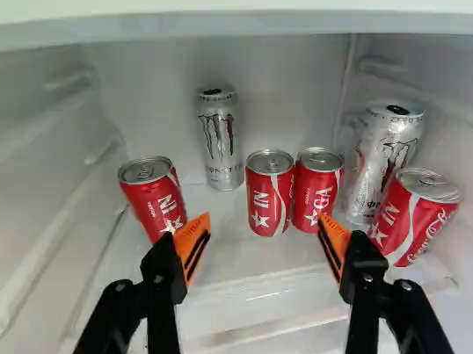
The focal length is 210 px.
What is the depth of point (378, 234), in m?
0.24
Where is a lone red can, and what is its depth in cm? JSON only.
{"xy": [153, 198], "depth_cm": 22.0}
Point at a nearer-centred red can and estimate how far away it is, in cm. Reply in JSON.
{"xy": [270, 197], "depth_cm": 23.6}
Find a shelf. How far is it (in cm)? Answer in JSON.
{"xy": [258, 292], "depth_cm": 22.4}
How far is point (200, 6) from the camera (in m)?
0.06
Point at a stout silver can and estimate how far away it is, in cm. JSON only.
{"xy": [383, 159], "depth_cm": 22.6}
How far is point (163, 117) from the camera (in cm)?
32.6
